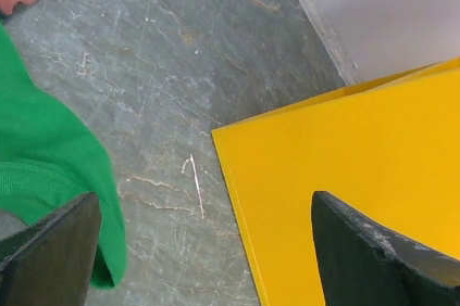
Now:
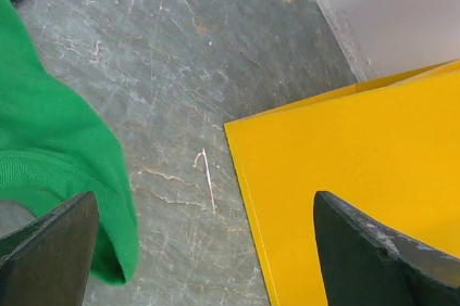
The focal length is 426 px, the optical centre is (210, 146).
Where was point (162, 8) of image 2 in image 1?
[148, 19]
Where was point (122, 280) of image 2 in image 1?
[111, 284]
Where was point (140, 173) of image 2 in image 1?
[129, 180]
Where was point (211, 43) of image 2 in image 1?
[197, 52]
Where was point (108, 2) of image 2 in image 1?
[94, 16]
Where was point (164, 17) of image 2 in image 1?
[150, 28]
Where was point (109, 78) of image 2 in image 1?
[96, 89]
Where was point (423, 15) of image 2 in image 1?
[406, 20]
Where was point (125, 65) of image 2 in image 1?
[112, 76]
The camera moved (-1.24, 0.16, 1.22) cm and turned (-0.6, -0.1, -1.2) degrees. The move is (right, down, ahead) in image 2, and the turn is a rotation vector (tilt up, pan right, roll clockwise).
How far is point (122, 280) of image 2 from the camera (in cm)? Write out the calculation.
Same point in image 1: (111, 284)
Lens distortion: small
With the camera's turn undone = (111, 284) rotated by (0.6, 0.1, 1.2) degrees = (109, 277)
Disparity in x = 109 - 122 = -13 px
Pixels from centre = 109 - 210 = -101 px
Depth = (focal length * move right - pixels from centre * move ahead) / disparity = (426 * (-1.24) - (-101) * 1.22) / (-13) = (-528.24 - (-123.22)) / (-13) = -405.02 / (-13) = 31.2 cm
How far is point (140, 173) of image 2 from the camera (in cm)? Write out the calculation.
Same point in image 1: (129, 180)
Lens distortion: small
With the camera's turn undone = (129, 180) rotated by (0.6, 0.1, 1.2) degrees = (129, 174)
Disparity in x = 129 - 140 = -11 px
Pixels from centre = 129 - 210 = -81 px
Depth = (focal length * move right - pixels from centre * move ahead) / disparity = (426 * (-1.24) - (-81) * 1.22) / (-11) = (-528.24 - (-98.82)) / (-11) = -429.42 / (-11) = 39.0 cm
